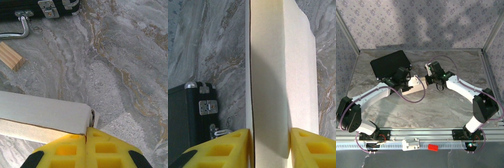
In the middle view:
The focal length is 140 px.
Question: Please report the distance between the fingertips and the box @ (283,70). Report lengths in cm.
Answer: 4.5

